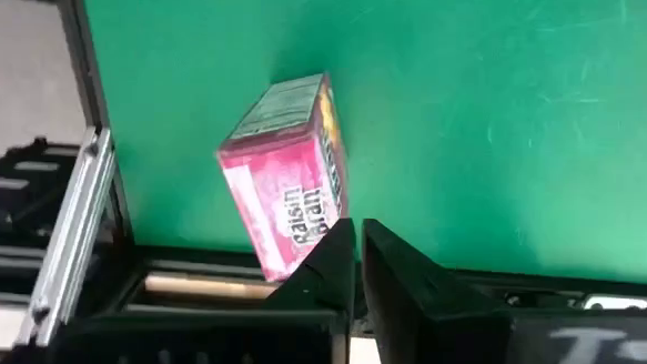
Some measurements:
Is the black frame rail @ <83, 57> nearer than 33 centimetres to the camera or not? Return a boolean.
true
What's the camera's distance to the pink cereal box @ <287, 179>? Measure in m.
roughly 0.149 metres
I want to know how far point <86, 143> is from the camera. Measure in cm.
roughly 27.5 centimetres
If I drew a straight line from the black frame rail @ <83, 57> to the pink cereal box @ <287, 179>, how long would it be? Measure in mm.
roughly 206 millimetres
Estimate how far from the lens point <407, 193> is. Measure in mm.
roughly 283 millimetres
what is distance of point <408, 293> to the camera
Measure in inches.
roughly 2.5 inches
